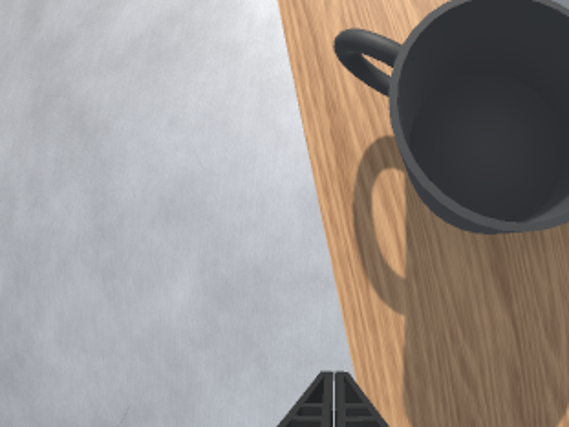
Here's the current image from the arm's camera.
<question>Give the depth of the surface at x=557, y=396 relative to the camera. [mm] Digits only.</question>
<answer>180</answer>
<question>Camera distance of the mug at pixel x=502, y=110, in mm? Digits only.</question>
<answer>196</answer>
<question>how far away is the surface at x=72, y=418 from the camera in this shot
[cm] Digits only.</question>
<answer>28.6</answer>
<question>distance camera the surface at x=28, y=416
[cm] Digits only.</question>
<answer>30.5</answer>
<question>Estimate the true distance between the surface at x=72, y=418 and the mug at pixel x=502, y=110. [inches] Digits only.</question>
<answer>14.2</answer>
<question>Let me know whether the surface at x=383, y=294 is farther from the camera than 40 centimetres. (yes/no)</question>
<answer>No.</answer>
